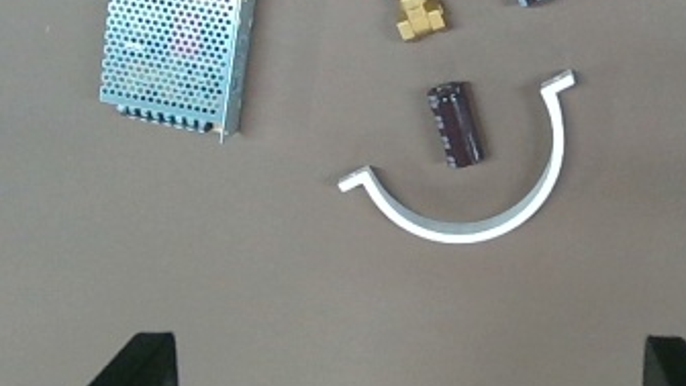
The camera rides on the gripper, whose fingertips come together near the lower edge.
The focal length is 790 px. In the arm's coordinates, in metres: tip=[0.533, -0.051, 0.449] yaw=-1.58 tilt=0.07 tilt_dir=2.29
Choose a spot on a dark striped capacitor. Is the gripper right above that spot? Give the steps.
Dark striped capacitor: at (450, 101)
Going straight down, the gripper lands at: (477, 80)
Error right in the picture ≈ -0.020 m
Error up in the picture ≈ -0.012 m
Picture right, in the arm's axes = (cos(yaw), sin(yaw)) = (cos(-1.58), sin(-1.58)) = (-0.009, -1.000)
Picture up, in the arm's axes = (-sin(yaw), cos(yaw)) = (1.000, -0.009)
Move = error right * picture right + error up * picture up = -0.020 * (-0.009, -1.000) + (-0.012) * (1.000, -0.009) = (-0.012, 0.020) m
New position = tip + move = (0.533, -0.051) + (-0.012, 0.020) = (0.521, -0.031) m
Distance to move = sqrt((-0.012)^2 + 0.020^2) = 0.023 m
Lined up (within 0.02 m)? 0.023 >= 0.02, so no
